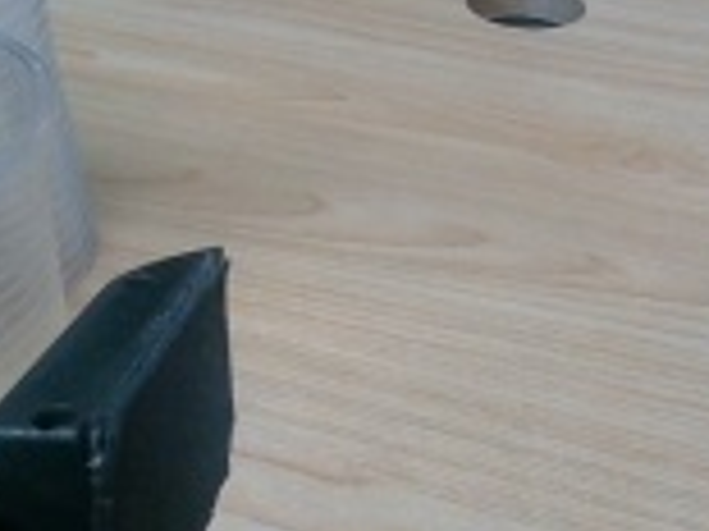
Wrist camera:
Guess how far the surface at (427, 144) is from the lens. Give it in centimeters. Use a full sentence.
In camera coordinates, the surface at (427, 144) has a depth of 32.7 centimeters.
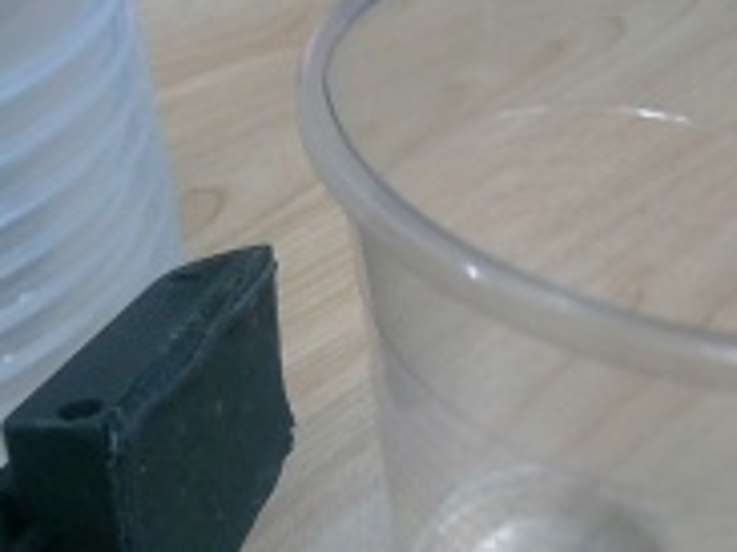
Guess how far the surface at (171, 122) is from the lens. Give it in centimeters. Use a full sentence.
In camera coordinates, the surface at (171, 122) has a depth of 25.0 centimeters.
